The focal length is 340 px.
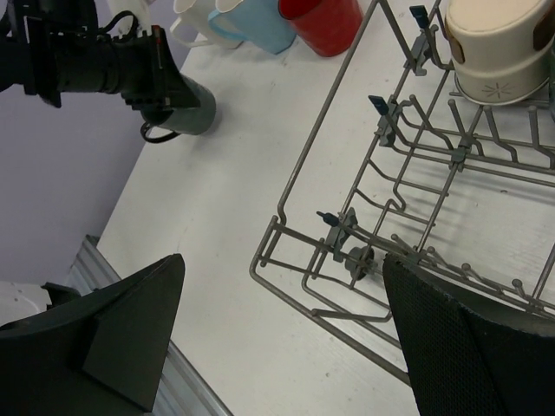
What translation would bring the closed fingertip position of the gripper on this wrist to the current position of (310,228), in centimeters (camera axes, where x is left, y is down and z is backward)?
(-3.3, 0.1, -27.1)

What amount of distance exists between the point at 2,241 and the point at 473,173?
804 millimetres

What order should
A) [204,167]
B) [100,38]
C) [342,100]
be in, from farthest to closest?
[204,167] > [342,100] > [100,38]

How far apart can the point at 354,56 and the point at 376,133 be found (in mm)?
205

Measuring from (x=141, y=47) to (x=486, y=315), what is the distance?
46.2 cm

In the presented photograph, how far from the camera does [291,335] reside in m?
0.394

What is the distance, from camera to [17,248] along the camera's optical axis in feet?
2.218

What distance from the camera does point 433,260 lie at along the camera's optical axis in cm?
30.9

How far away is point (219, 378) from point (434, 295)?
0.413 m

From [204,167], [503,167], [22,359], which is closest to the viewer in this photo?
[22,359]

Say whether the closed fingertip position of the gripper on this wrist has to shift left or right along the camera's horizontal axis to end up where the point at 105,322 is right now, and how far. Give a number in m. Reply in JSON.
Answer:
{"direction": "left", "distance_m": 0.044}

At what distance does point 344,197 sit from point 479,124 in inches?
6.13

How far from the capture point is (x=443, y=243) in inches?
12.76

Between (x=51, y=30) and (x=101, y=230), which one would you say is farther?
(x=101, y=230)

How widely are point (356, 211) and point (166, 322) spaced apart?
0.962 ft

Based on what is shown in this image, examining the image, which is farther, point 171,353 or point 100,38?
point 171,353

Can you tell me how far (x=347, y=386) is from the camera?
341 mm

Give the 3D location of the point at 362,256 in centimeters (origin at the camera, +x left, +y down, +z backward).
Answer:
(-7.6, 4.1, -33.0)

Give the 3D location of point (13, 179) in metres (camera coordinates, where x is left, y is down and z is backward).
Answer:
(0.507, -0.063, -0.631)

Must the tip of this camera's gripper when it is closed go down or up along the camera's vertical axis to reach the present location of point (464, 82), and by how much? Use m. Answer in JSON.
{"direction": "up", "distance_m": 0.129}

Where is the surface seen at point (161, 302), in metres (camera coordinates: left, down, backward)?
(0.045, 0.032, -0.123)

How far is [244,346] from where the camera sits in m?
0.429

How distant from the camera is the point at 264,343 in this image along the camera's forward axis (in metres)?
0.413

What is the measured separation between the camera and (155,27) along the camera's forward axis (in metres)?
0.416

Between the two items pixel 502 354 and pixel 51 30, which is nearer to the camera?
pixel 502 354

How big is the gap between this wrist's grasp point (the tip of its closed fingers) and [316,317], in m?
0.070

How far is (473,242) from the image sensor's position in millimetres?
309
